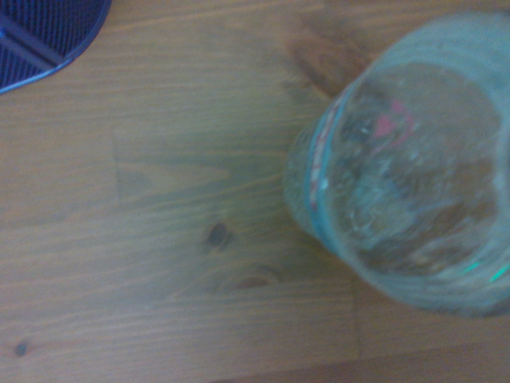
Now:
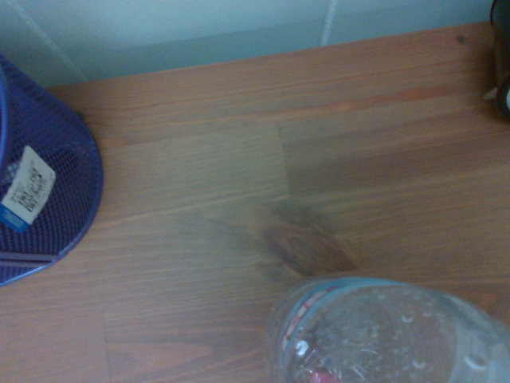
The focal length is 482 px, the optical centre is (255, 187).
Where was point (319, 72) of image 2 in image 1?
out of view
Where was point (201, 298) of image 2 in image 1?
[220, 117]
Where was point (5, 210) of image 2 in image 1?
out of view
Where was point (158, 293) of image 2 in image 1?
[174, 110]
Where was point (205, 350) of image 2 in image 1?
[224, 172]
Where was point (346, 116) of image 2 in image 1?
out of view
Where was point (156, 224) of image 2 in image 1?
[170, 33]
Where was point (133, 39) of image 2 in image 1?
out of view
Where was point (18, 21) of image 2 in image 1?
out of view
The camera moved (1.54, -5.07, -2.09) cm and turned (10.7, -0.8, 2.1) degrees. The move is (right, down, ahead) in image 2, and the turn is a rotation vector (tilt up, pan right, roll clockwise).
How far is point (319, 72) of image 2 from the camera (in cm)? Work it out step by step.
In image 1: out of view, so can't triangulate
Estimated depth ~ 29.4 cm
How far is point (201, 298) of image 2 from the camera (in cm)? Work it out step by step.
In image 1: (220, 117)
Lens distortion: small
With the camera's turn undone = (220, 117) rotated by (-10.7, 0.8, -2.1) degrees = (226, 209)
Parallax in y = 209 - 298 = -89 px
Pixels from centre = 209 - 187 = 22 px
Depth = (focal length * move down - pixels from centre * move ahead) / parallax = (482 * (-5.07) - 22 * (-2.09)) / (-89) = (-2443.74 - (-45.98)) / (-89) = -2397.76 / (-89) = 26.9 cm
